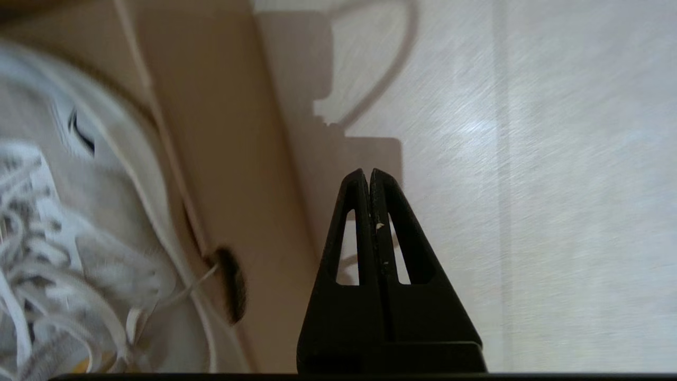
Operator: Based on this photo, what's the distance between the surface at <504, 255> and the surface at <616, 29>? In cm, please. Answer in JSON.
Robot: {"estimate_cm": 15.7}
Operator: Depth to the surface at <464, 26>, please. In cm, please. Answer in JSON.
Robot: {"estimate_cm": 20.9}
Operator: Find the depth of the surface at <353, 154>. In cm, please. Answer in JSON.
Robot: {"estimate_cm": 23.9}
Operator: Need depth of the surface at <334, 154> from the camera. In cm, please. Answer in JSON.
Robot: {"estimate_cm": 24.0}
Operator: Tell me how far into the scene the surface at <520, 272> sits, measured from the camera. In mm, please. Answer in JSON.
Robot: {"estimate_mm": 251}
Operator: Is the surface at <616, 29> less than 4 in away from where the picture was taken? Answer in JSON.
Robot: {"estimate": false}
